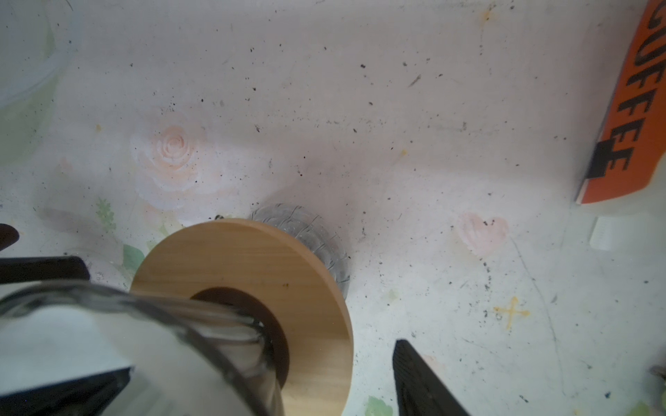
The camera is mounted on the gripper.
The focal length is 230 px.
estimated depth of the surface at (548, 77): 16.6 centimetres.
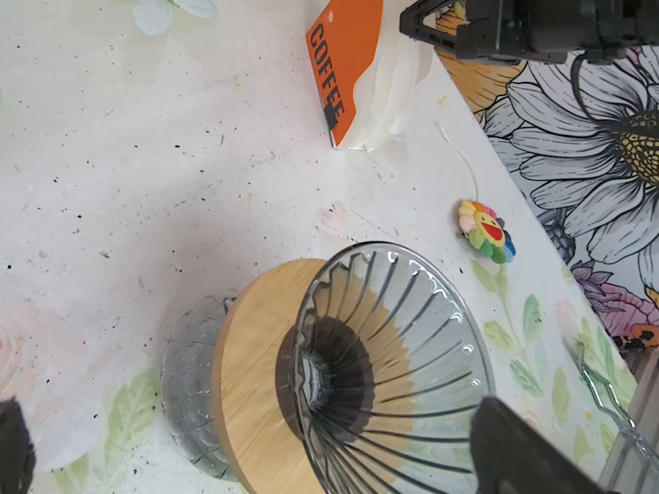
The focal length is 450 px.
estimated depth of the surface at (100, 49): 32.4 centimetres.
